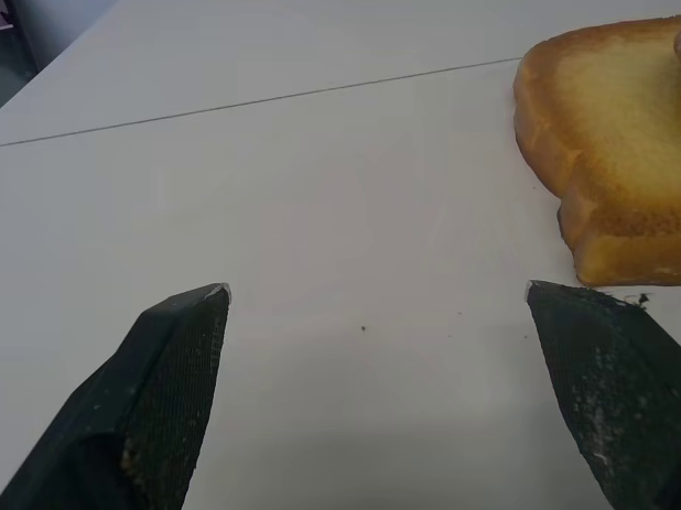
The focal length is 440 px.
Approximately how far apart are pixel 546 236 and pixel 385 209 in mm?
55

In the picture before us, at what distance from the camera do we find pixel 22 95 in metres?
0.334

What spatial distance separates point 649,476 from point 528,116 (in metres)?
0.130

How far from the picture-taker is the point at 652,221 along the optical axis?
11.1 cm

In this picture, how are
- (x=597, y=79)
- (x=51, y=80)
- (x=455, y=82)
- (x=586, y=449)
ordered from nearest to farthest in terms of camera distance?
(x=586, y=449)
(x=597, y=79)
(x=455, y=82)
(x=51, y=80)

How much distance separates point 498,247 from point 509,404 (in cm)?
5.7

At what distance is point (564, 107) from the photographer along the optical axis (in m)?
0.146

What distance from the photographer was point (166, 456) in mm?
67

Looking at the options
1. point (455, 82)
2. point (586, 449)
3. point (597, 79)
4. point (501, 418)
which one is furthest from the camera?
point (455, 82)

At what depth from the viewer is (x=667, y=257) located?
11.4 centimetres

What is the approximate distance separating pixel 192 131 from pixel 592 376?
217 mm

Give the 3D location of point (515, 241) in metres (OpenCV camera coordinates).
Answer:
(0.056, -0.004, 0.139)

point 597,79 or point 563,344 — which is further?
point 597,79

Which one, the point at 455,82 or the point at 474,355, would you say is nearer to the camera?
the point at 474,355

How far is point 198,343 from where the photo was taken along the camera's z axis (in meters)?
0.082

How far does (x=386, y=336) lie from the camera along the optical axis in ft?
0.393

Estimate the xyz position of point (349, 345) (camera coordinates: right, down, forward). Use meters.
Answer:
(0.003, 0.025, 0.118)

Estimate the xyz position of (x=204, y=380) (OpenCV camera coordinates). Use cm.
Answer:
(-2.6, 2.4, 8.3)

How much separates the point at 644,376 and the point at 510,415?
0.038 metres

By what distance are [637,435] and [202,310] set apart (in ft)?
0.249

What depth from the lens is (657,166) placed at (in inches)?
4.73

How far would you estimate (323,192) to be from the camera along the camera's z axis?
0.172 meters

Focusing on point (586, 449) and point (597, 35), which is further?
point (597, 35)
